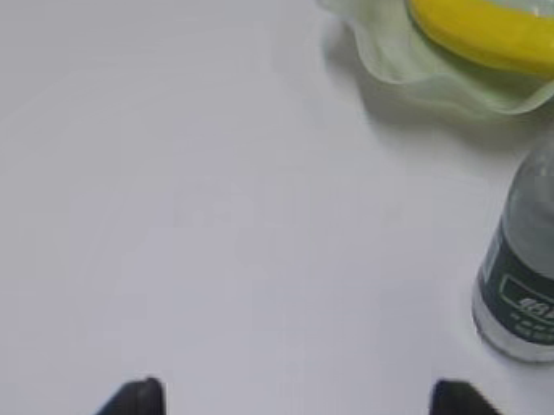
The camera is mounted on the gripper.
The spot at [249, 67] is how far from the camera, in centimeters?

51.7 centimeters

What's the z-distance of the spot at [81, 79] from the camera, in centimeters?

51.6 centimeters

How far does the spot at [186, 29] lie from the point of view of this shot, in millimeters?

544 millimeters

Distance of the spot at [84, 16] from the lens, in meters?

0.556 meters

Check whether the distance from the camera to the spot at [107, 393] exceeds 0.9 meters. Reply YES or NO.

NO

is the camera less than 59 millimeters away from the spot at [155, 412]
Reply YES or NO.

NO

